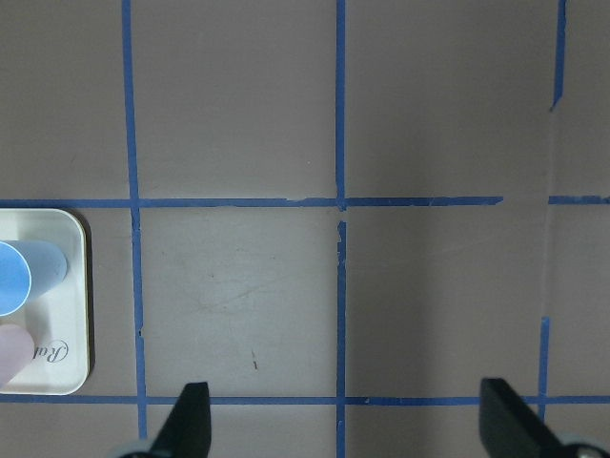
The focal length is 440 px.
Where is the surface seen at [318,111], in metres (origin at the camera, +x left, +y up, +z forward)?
(-0.013, 0.136, 0.502)

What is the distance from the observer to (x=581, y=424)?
1.749ft

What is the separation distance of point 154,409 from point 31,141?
1.144ft

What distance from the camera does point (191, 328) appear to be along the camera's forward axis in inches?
20.80

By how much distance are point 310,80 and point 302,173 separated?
0.104 metres

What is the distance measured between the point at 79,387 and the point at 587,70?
69.9 cm

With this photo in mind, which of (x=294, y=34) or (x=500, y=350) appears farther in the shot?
(x=500, y=350)

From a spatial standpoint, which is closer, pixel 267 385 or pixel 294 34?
pixel 294 34

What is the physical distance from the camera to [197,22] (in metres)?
0.494

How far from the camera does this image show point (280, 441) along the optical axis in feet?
1.772

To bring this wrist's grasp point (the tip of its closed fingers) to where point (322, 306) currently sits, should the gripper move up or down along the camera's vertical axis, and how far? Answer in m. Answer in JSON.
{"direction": "down", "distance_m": 0.032}

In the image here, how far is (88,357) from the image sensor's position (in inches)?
20.63

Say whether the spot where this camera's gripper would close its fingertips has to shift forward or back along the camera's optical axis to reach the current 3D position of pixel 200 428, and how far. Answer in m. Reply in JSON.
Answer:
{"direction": "back", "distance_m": 0.027}

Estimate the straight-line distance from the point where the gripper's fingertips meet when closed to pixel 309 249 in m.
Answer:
0.359

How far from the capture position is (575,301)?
20.41 inches

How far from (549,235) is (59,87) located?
588 mm

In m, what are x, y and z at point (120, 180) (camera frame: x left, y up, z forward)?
(0.217, 0.058, 0.512)

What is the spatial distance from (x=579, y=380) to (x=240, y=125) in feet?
1.648

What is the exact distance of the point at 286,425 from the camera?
0.538 m

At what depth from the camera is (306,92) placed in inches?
19.67

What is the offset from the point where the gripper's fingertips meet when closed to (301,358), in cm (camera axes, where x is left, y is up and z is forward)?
(2.0, -9.5, 37.0)

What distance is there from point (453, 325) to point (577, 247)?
169 mm

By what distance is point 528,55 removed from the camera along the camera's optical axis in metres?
0.492

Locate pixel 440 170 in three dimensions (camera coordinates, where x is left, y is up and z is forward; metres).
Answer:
(-0.152, 0.069, 0.506)
